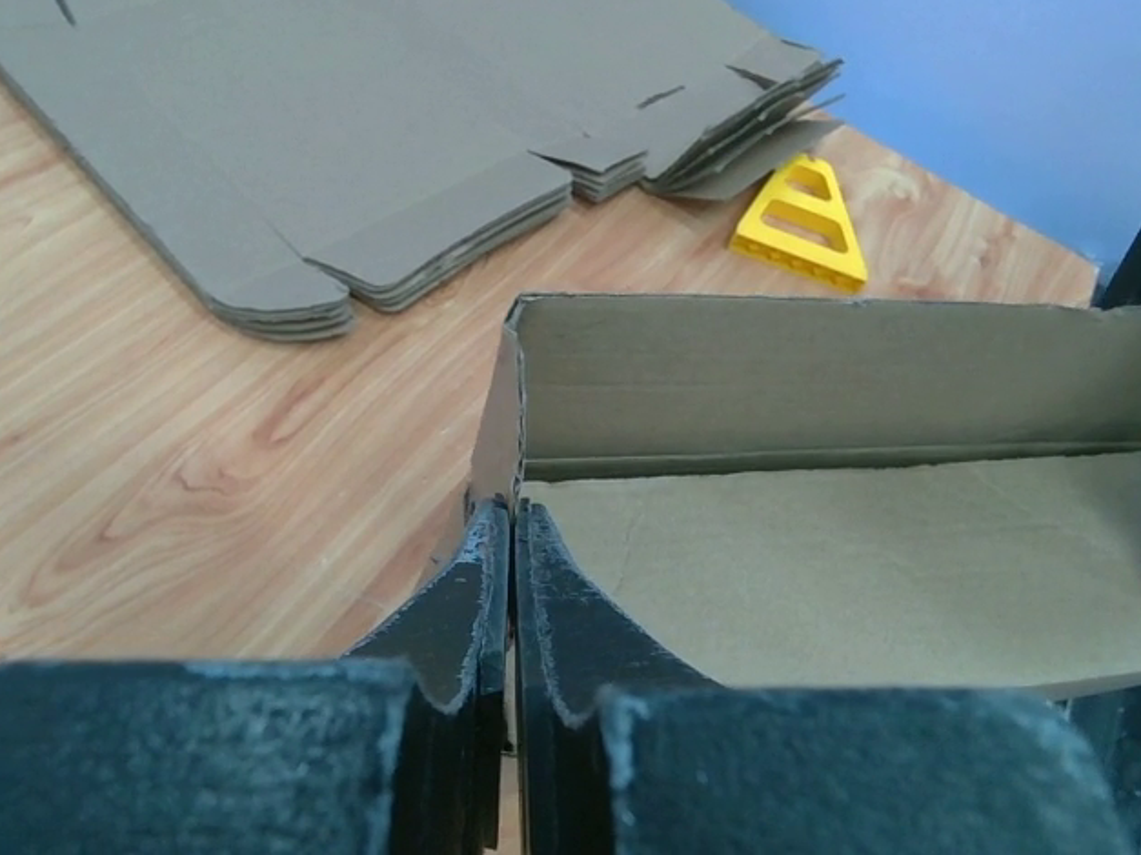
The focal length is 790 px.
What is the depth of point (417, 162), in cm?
50.7
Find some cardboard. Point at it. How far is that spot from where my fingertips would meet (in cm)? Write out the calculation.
Where the fingertips would meet: pixel (514, 518), depth ≈ 14.9 cm
Cardboard: pixel (333, 131), depth ≈ 50.6 cm
Ahead = object depth − fingertip depth = 50.6 − 14.9 = 35.7 cm
Right of the fingertips ≈ -12.0 cm
Down from the fingertips ≈ -20.7 cm
Distance = √(ahead² + right² + down²) = √(35.7² + (-12.0)² + (-20.7)²) = 43.0 cm
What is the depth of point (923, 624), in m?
0.189
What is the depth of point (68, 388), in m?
0.377
